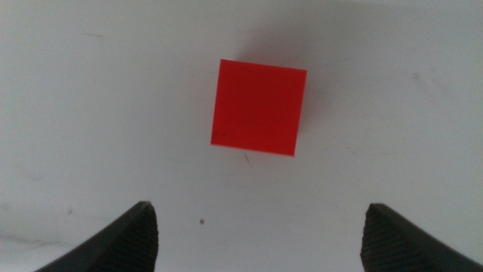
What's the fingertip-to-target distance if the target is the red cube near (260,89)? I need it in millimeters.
93mm
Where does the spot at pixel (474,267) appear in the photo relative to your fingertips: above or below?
below
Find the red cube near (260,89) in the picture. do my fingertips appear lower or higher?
lower
